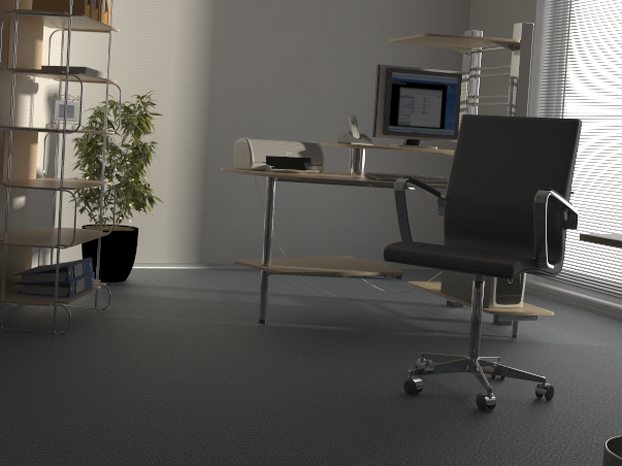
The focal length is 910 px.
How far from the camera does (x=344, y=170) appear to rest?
6.42 m

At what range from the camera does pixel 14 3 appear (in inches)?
162

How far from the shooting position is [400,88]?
4715mm

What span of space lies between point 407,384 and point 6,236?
1846mm

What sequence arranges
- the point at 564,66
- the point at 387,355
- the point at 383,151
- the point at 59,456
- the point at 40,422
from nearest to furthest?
the point at 59,456
the point at 40,422
the point at 387,355
the point at 564,66
the point at 383,151

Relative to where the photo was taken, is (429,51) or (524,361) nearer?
(524,361)

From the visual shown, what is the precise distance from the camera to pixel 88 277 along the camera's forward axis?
429 centimetres

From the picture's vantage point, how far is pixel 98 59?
5.67 metres

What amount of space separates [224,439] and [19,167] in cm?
201

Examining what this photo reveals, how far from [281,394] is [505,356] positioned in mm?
1279

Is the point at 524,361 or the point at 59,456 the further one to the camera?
the point at 524,361

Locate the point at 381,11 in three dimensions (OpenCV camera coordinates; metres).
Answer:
(0.50, -1.56, 6.38)

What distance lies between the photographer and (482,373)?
3358 millimetres

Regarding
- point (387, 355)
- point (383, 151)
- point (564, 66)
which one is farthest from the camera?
point (383, 151)

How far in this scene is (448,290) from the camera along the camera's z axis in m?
4.83

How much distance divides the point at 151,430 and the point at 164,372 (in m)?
0.66

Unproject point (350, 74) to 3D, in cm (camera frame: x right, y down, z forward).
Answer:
(27, -111, 635)

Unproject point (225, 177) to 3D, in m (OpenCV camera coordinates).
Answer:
(-0.57, -0.37, 6.09)

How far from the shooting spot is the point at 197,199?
6035mm

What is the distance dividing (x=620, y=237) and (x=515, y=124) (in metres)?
1.64

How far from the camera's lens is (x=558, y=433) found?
10.0ft

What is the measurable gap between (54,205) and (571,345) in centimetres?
259

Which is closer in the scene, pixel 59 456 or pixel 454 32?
pixel 59 456
